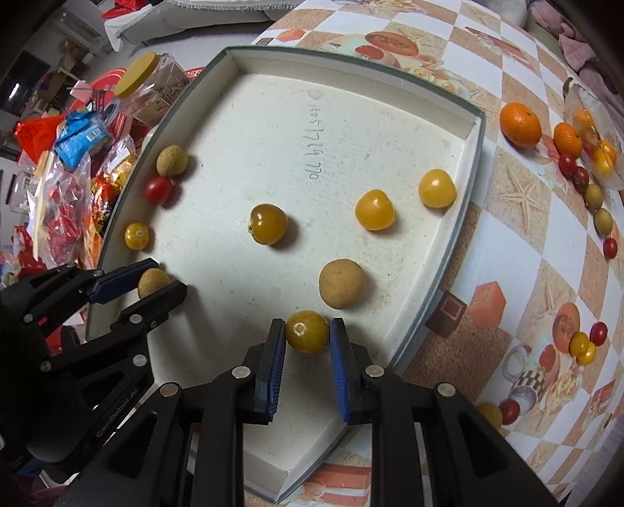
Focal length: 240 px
How far does the camera sit from the point at (113, 348) (meters)? Number only. -> 0.084
Tell me the distance from the viewpoint to the point at (327, 432). (in meters) Number only. -> 0.129
Tell me the distance from the viewpoint to the point at (253, 222). (in meters) Number only. -> 0.127
What's the camera's distance to the point at (437, 241) (meters)? Number only. -> 0.123
the depth at the point at (362, 219) (meters)? Number only. -> 0.125
Kindly provide the distance between the point at (327, 432) and the point at (347, 218). (in meters) Number only. -> 0.137
What's the range from the camera to the point at (398, 221) (meters)? Number only. -> 0.134
